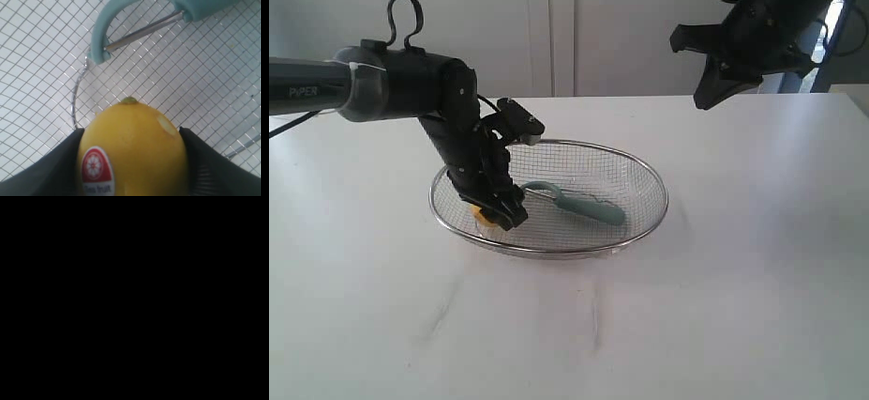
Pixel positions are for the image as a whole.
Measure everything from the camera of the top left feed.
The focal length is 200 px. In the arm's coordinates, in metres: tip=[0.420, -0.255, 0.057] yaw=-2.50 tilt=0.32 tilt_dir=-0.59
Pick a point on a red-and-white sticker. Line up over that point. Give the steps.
Red-and-white sticker: at (96, 169)
Going straight down, the gripper lands at: (132, 142)
Error right in the image ≈ -0.013 m
Error up in the image ≈ -0.002 m
Image right, in the arm's axes = (cos(yaw), sin(yaw)) = (cos(-2.50), sin(-2.50)) = (-0.801, -0.598)
Image up, in the arm's axes = (-sin(yaw), cos(yaw)) = (0.598, -0.801)
Move = error right × image right + error up × image up = -0.013 × (-0.801, -0.598) + (-0.002) × (0.598, -0.801) = (0.009, 0.009) m
Target = tip + move = (0.420, -0.255) + (0.009, 0.009) = (0.429, -0.246) m
Length of the move = √(0.009² + 0.009²) = 0.013 m
Lined up before moving (within 0.02 m)? 0.013 < 0.02, so yes
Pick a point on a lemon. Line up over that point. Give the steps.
Lemon: at (132, 143)
Going straight down, the gripper lands at: (132, 142)
Error right in the image ≈ 0.003 m
Error up in the image ≈ 0.009 m
Image right, in the arm's axes = (cos(yaw), sin(yaw)) = (cos(-2.50), sin(-2.50)) = (-0.801, -0.598)
Image up, in the arm's axes = (-sin(yaw), cos(yaw)) = (0.598, -0.801)
Move = error right × image right + error up × image up = 0.003 × (-0.801, -0.598) + 0.009 × (0.598, -0.801) = (0.003, -0.009) m
Target = tip + move = (0.420, -0.255) + (0.003, -0.009) = (0.423, -0.264) m
Length of the move = √(0.003² + (-0.009)²) = 0.009 m
Lined up before moving (within 0.02 m)? 0.009 < 0.02, so yes
